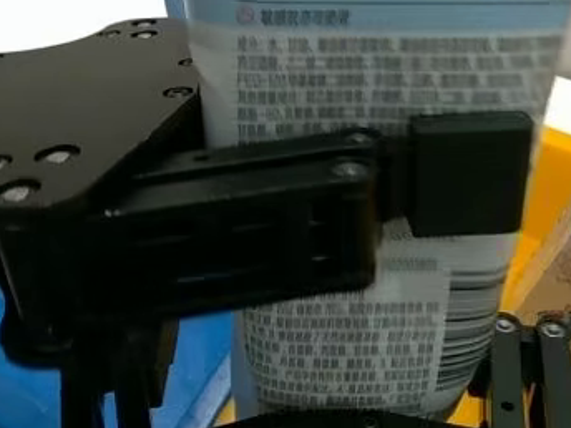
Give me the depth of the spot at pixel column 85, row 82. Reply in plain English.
About 9.7 centimeters.

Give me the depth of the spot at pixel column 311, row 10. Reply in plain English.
About 7.3 centimeters.

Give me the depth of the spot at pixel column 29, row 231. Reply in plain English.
About 7.0 centimeters.

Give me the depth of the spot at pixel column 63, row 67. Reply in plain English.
About 10.3 centimeters.

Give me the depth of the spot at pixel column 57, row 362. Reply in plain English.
About 8.2 centimeters.

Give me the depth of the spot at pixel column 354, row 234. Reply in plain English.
About 7.5 centimeters.

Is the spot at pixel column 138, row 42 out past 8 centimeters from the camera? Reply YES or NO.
YES

